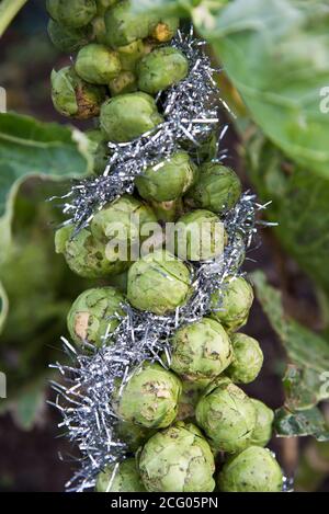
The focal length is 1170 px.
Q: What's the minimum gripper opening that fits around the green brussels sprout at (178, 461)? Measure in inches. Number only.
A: 1.3
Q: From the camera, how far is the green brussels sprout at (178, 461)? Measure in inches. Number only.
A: 20.8
